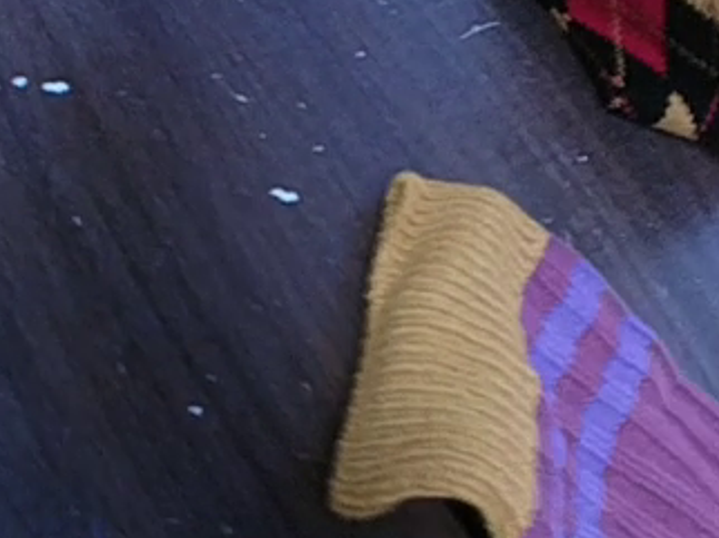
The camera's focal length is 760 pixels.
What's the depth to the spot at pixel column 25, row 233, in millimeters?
123 millimeters, roughly.
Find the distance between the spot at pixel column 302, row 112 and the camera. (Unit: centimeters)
16 centimeters or so.
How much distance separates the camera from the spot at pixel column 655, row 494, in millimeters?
It's 160 millimeters away.
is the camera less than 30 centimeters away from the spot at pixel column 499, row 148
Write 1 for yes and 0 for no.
1
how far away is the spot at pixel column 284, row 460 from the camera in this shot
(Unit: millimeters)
Around 129 millimeters.
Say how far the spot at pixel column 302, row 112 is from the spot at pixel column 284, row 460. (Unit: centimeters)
Roughly 7 centimeters in a straight line.
